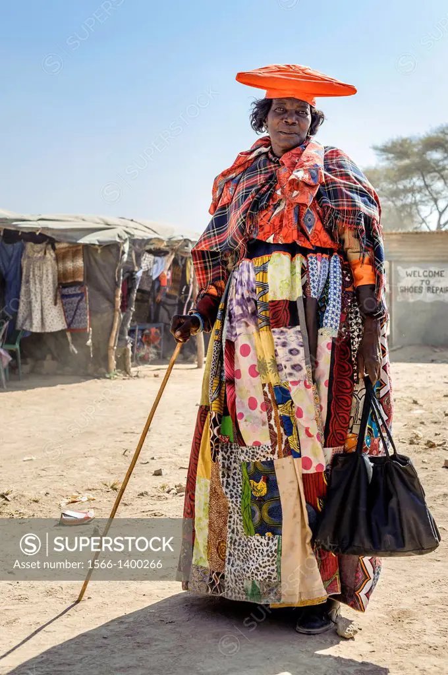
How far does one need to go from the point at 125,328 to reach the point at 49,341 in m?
1.37

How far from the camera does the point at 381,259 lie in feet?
8.39

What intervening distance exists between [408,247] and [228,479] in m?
14.6

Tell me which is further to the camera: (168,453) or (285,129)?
(168,453)

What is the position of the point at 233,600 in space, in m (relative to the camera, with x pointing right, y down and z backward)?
(0.04, 1.14, -2.76)

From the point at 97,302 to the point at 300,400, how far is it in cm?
868

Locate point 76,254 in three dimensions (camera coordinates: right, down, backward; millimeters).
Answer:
(-2479, -1397, -10656)

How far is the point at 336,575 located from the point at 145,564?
4.03 feet

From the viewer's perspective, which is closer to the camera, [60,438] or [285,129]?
[285,129]

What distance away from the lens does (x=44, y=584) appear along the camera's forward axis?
304 cm

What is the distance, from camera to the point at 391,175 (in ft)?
102

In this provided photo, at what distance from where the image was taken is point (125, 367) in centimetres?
1113

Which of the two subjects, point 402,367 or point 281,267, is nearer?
point 281,267

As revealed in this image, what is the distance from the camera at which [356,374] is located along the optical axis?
2.54m

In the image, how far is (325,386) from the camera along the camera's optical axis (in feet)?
8.18

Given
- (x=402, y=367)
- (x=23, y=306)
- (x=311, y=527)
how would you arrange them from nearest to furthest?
(x=311, y=527)
(x=23, y=306)
(x=402, y=367)

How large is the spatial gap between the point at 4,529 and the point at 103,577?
3.34 feet

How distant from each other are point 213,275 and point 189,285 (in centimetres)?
1075

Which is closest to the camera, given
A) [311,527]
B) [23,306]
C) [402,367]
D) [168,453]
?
[311,527]

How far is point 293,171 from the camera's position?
99.4 inches

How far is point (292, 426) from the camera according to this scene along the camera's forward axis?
8.13 feet

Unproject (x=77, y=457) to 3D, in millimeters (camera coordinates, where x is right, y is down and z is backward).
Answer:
(-1294, 1056, -5613)

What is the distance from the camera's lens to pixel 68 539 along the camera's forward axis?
3.66 meters
